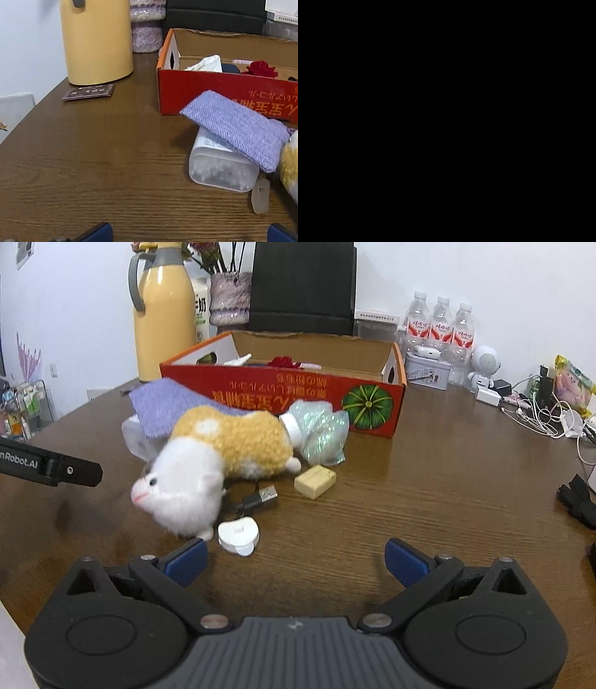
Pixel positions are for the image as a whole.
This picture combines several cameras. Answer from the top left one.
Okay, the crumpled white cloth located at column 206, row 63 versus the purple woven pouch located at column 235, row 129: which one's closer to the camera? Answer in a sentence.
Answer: In the comparison between the crumpled white cloth located at column 206, row 63 and the purple woven pouch located at column 235, row 129, the closer to the camera is the purple woven pouch.
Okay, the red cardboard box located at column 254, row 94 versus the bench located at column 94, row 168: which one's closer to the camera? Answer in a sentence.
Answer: In the comparison between the red cardboard box located at column 254, row 94 and the bench located at column 94, row 168, the closer to the camera is the bench.
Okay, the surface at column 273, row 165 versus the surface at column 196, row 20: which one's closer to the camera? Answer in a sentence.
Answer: In the comparison between the surface at column 273, row 165 and the surface at column 196, row 20, the closer to the camera is the surface at column 273, row 165.
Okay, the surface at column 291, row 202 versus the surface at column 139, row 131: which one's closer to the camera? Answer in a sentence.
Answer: In the comparison between the surface at column 291, row 202 and the surface at column 139, row 131, the closer to the camera is the surface at column 291, row 202.
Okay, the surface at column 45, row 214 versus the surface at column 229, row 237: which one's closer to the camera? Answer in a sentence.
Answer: In the comparison between the surface at column 45, row 214 and the surface at column 229, row 237, the closer to the camera is the surface at column 229, row 237.
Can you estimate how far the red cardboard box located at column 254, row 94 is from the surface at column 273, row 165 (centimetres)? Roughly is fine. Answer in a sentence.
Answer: The direct distance between the surface at column 273, row 165 and the red cardboard box located at column 254, row 94 works out to 14 cm.
